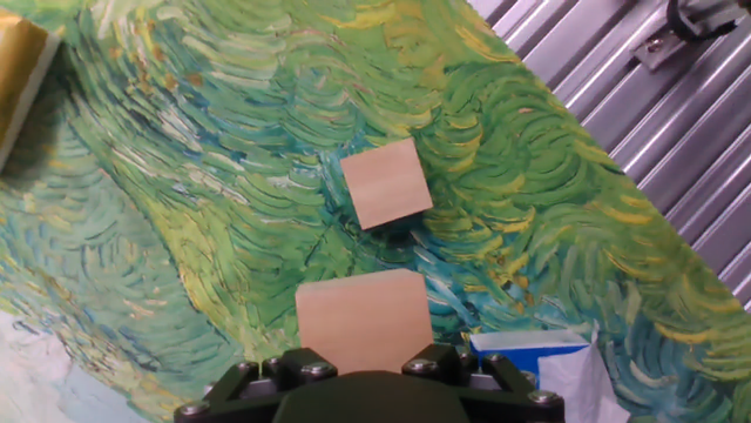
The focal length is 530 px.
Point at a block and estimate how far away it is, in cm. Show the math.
Pixel: (384, 176)
Endpoints: (351, 194), (423, 171)
Span in the image = √((423 − 351)² + (194 − 171)²) = 76 px
Actual span ≈ 5.9 cm
Distance from the camera = focal length × actual span / span in the image = 530 × 5.9 / 76 = 41.1 cm
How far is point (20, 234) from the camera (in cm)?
45.3
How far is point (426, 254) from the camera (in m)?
0.479
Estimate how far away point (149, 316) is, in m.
0.464
